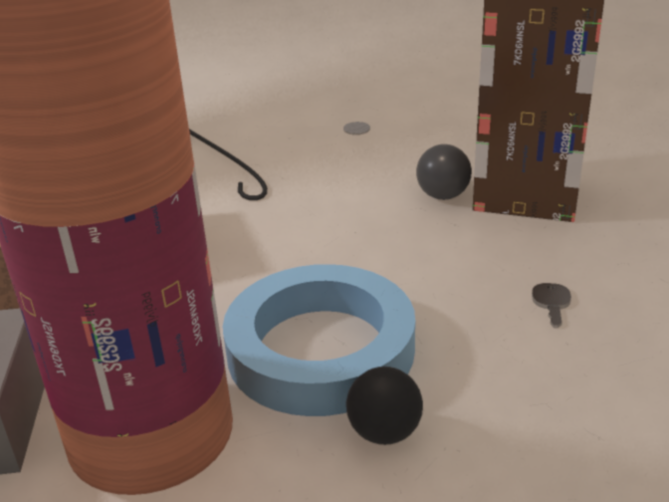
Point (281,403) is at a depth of 17.7 inches.
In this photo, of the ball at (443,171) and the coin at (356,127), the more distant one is the coin.
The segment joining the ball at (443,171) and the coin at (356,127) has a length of 6.4 inches.
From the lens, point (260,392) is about 17.8 inches away.
